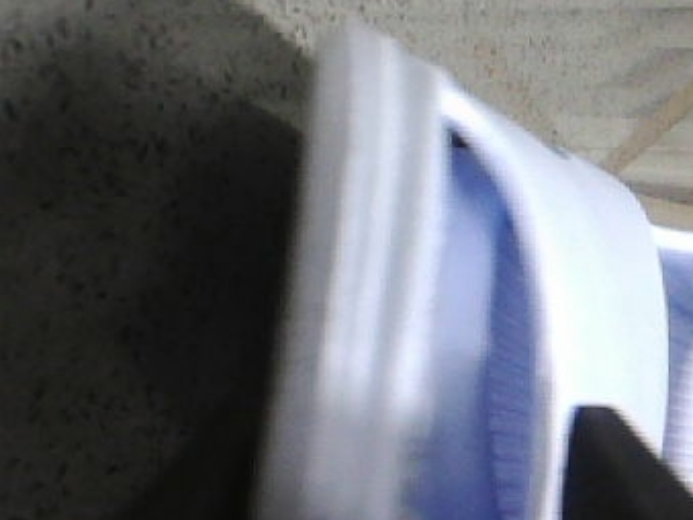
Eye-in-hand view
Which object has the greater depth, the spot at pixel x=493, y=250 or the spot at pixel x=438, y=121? The spot at pixel x=493, y=250.
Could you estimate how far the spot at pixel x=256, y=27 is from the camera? 18.7cm.
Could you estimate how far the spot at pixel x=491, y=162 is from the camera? 13.6cm.
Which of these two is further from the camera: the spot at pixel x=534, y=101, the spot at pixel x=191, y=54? The spot at pixel x=534, y=101.
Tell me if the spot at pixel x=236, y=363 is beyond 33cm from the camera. No.
